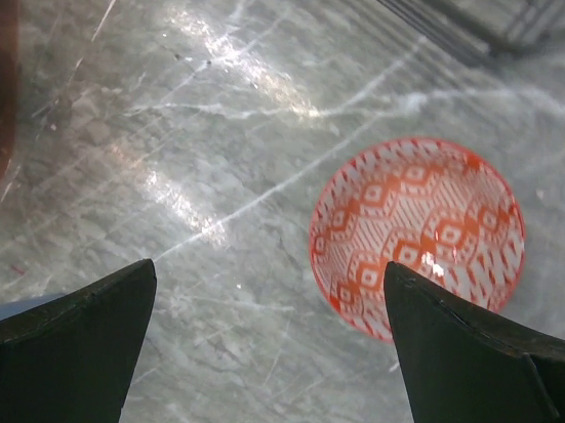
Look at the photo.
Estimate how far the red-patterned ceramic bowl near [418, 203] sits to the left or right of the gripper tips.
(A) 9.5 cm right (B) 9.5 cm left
A
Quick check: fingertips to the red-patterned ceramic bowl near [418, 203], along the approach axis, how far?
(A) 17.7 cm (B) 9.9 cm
B
